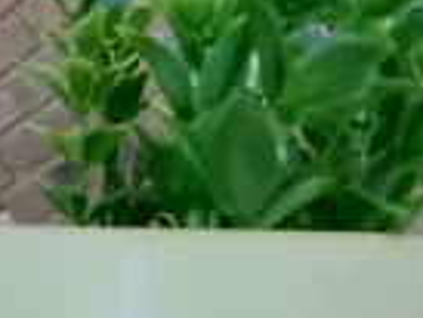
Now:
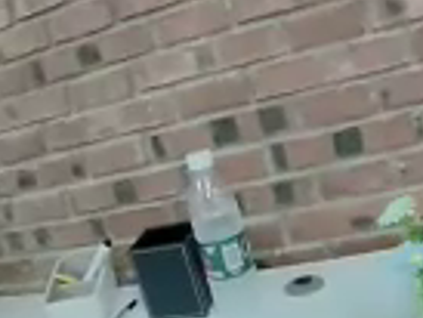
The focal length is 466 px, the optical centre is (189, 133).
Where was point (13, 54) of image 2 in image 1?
out of view
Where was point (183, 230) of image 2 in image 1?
out of view
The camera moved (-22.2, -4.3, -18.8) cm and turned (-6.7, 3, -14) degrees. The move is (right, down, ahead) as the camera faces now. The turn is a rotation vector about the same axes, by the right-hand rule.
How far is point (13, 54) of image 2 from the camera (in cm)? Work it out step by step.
In image 1: out of view, so can't triangulate
Estimated depth ≈ 77.5 cm
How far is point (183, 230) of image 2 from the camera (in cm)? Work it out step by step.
In image 1: out of view, so can't triangulate
Estimated depth ≈ 65.5 cm
